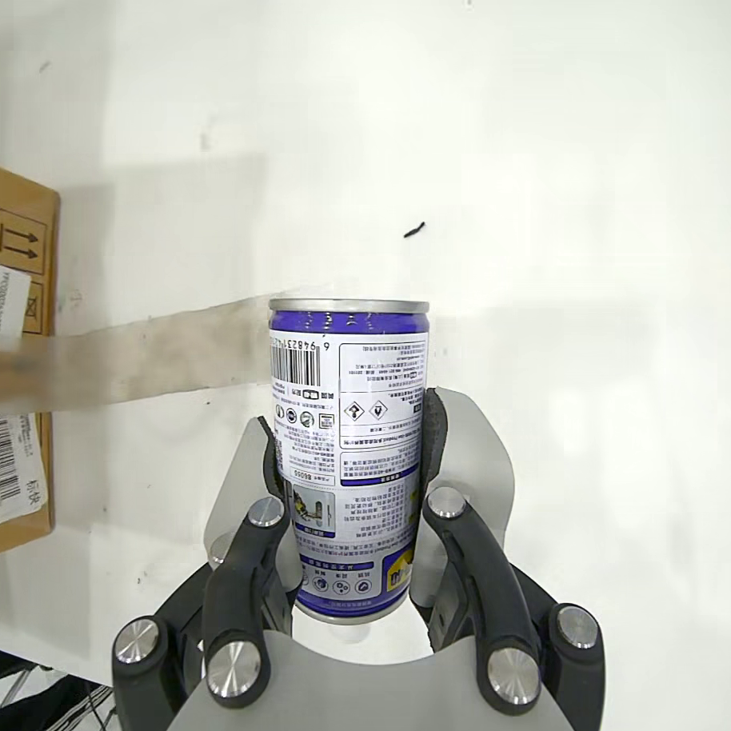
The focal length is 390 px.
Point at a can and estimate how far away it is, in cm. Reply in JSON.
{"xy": [348, 361], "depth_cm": 9.3}
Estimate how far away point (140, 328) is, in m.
0.235
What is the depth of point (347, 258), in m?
0.199
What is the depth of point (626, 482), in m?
0.175
